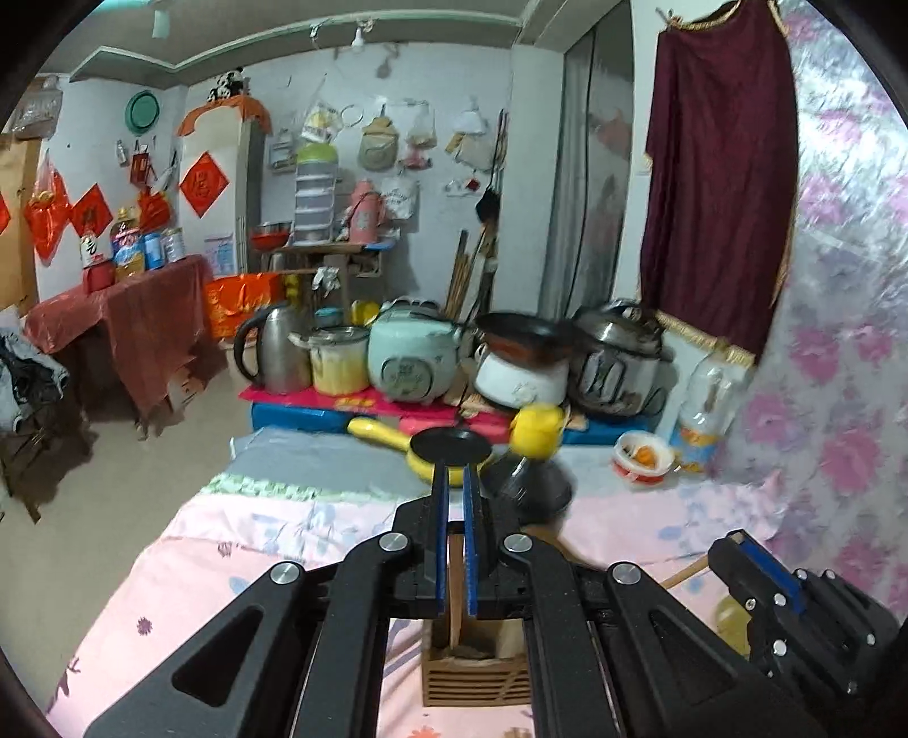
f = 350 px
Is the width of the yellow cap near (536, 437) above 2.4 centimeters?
Yes
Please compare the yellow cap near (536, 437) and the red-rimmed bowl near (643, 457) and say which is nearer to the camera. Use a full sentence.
Of the red-rimmed bowl near (643, 457) and the yellow cap near (536, 437), the one nearer the lens is the yellow cap.
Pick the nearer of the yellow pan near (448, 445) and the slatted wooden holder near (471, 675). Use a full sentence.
For the yellow pan near (448, 445) versus the slatted wooden holder near (471, 675), closer to the camera is the slatted wooden holder.
